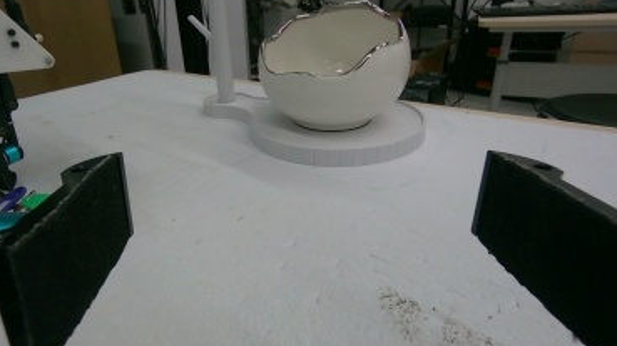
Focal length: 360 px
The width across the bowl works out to 120 millimeters.
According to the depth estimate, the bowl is 357 millimeters from the camera.
